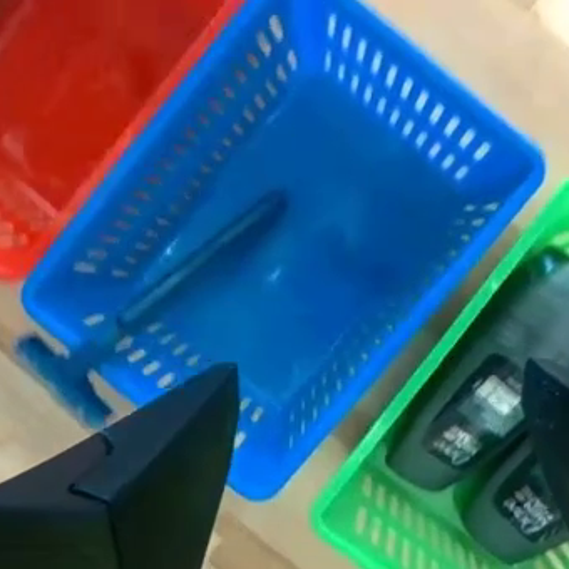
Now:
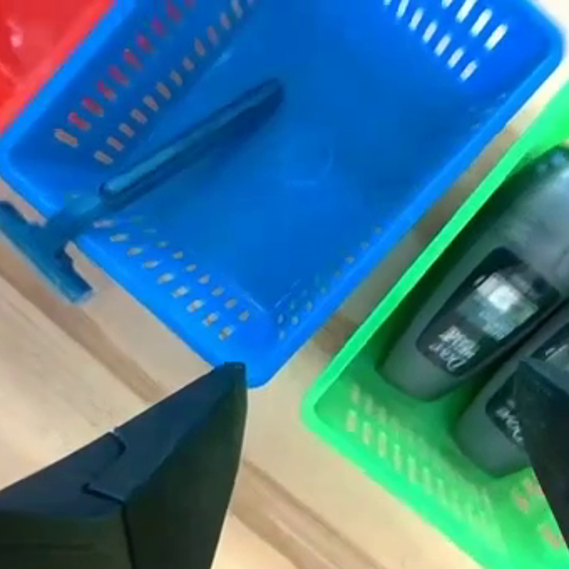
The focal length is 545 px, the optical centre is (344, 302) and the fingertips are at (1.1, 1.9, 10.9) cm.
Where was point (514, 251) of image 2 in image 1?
[508, 356]
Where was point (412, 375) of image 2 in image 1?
[420, 469]
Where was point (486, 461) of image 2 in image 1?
[497, 547]
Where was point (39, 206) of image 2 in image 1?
[63, 339]
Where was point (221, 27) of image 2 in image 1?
[224, 146]
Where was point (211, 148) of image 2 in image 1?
[221, 260]
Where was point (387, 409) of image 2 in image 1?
[399, 496]
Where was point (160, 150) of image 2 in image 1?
[172, 273]
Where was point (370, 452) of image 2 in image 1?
[378, 553]
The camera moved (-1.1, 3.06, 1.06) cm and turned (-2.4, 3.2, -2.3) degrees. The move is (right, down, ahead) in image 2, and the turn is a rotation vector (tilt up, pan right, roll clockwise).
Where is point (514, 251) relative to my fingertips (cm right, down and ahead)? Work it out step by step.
In image 1: (508, 356)
Lens distortion: small
Corrected for the turn = (508, 356) rotated by (2.4, -3.2, 2.3) degrees = (473, 338)
Shift in y = 338 - 251 = 87 px
Pixels from centre = 338 - 302 = 36 px
Depth = (focal length × move down - pixels from centre × move ahead) / shift = (545 × 3.06 - 36 × 1.06) / 87 = (1667.7 - 38.16) / 87 = 1629.54 / 87 = 18.7 cm
Right of the camera = (x - centre x) × depth / focal length = (514 - 344) × 18.7 / 545 = 5.8 cm
Down from the camera = (y - centre y) × depth / focal length = (251 - 302) × 18.7 / 545 = -1.7 cm
Offset = (right, down, depth) - fingertips = (5.8, -1.7, 18.7) - (1.1, 1.9, 10.9) = (4.7, -3.6, 7.8) cm
Would closing now pinch that exact spot? no
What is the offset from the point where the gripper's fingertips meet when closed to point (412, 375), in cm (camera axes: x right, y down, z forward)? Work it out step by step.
In image 1: (420, 469)
Lens distortion: small
Corrected for the turn = (420, 469) rotated by (2.4, -3.2, 2.3) degrees = (382, 446)
Shift in y = 446 - 375 = 71 px
Pixels from centre = 446 - 302 = 144 px
Depth = (focal length × move down - pixels from centre × move ahead) / shift = (545 × 3.06 - 144 × 1.06) / 71 = (1667.7 - 152.64) / 71 = 1515.06 / 71 = 21.3 cm
Right of the camera = (x - centre x) × depth / focal length = (412 - 344) × 21.3 / 545 = 2.7 cm
Down from the camera = (y - centre y) × depth / focal length = (375 - 302) × 21.3 / 545 = 2.9 cm
Offset = (right, down, depth) - fingertips = (2.7, 2.9, 21.3) - (1.1, 1.9, 10.9) = (1.6, 1.0, 10.4) cm
Would closing now pinch that exact spot? no
